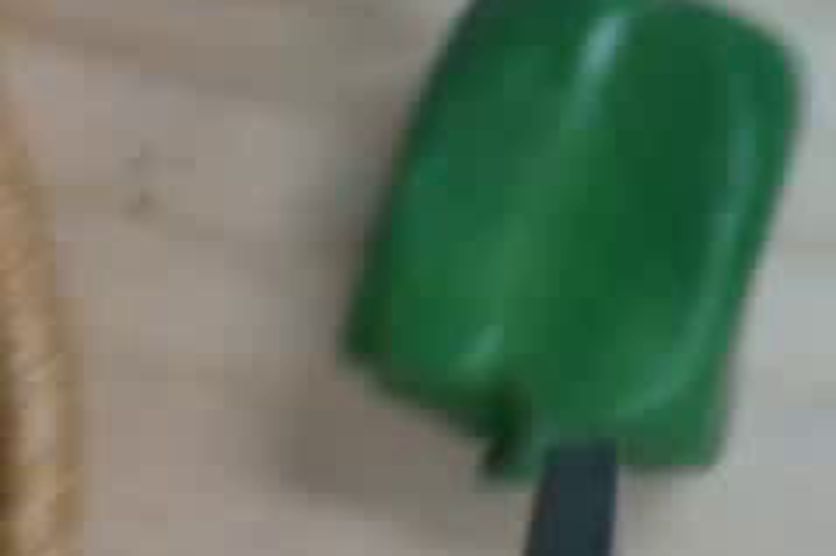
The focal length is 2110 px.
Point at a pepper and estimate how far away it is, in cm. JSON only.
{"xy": [592, 166], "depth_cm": 32.7}
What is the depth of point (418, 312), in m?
0.32
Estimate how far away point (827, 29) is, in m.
0.39
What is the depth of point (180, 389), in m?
0.37
